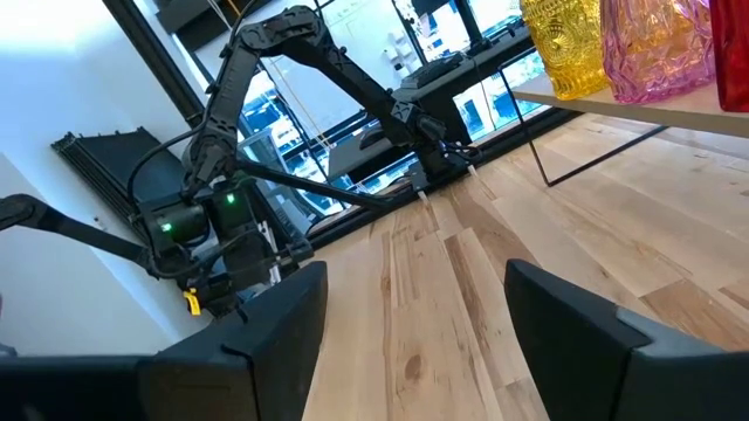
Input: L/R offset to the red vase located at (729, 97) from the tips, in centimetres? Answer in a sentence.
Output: The side-to-side move that centers the gripper on the red vase located at (729, 97) is 15.3 cm right.
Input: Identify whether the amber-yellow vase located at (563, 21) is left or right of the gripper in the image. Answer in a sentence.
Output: Measured against the claw, the amber-yellow vase located at (563, 21) lies right.
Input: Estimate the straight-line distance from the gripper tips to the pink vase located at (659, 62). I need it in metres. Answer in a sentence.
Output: Distance from the claw tips to the pink vase located at (659, 62) is estimated at 0.224 m.
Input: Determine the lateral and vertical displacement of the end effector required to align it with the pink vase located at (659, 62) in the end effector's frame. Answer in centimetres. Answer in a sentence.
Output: Aligning the claw with the pink vase located at (659, 62) in the gripper frame takes 15.6 cm right and 6.0 cm up.
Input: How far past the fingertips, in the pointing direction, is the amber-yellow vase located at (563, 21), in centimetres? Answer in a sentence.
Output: The along-axis distance from the fingertips to the amber-yellow vase located at (563, 21) works out to 25.1 cm.
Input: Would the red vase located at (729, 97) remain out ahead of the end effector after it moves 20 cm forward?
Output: No.
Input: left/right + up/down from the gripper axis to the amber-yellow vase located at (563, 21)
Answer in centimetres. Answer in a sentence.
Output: The alignment correction needed for the amber-yellow vase located at (563, 21) in the gripper frame is 13.8 cm right and 9.3 cm up.
